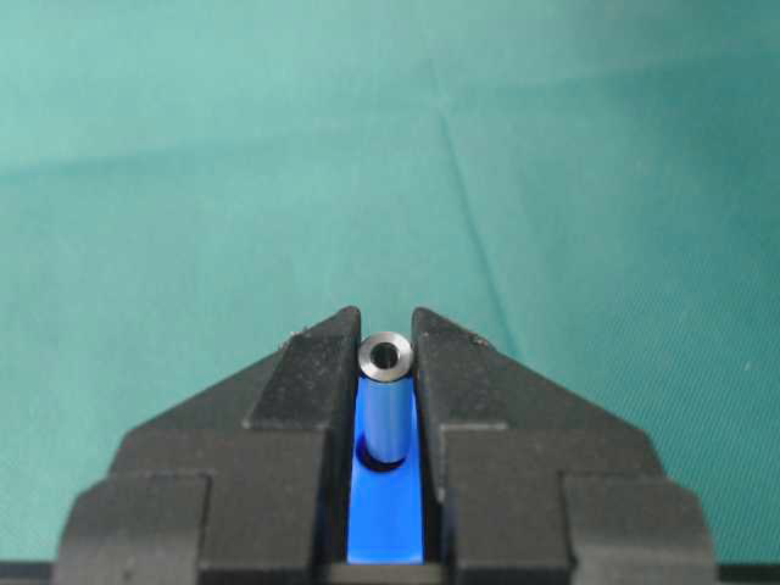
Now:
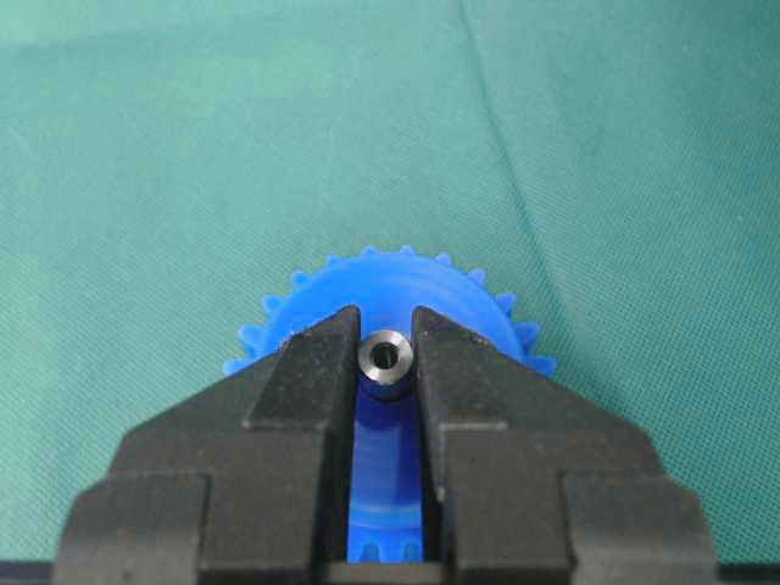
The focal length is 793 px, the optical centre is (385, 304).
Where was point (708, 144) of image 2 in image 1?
[659, 250]
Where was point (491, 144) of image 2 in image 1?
[471, 251]
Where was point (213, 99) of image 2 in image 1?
[229, 210]
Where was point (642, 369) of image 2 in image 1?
hidden
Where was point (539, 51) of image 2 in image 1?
[512, 168]
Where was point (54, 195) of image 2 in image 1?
[89, 296]
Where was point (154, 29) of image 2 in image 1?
[177, 148]
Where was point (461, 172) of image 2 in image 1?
[444, 275]
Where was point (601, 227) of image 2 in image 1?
[566, 324]
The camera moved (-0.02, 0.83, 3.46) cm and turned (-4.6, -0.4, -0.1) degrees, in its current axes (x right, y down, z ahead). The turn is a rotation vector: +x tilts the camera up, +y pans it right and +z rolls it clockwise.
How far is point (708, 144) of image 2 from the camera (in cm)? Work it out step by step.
Same point in image 1: (659, 250)
Lens distortion: small
Corrected for the turn = (659, 250) rotated by (4.6, 0.4, 0.1) degrees = (668, 186)
Shift in y = 186 − 144 = 42 px
Pixels from centre = 186 − 304 = -118 px
Depth = (focal length × move down − pixels from centre × move ahead) / shift = (793 × 0.83 − (-118) × 3.46) / 42 = (658.19 − (-408.28)) / 42 = 1066.47 / 42 = 25.4 cm
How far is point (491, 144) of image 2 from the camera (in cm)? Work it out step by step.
Same point in image 1: (471, 251)
Lens distortion: small
Corrected for the turn = (471, 251) rotated by (4.6, 0.4, 0.1) degrees = (478, 187)
Shift in y = 187 − 144 = 43 px
Pixels from centre = 187 − 304 = -117 px
Depth = (focal length × move down − pixels from centre × move ahead) / shift = (793 × 0.83 − (-117) × 3.46) / 43 = (658.19 − (-404.82)) / 43 = 1063.01 / 43 = 24.7 cm
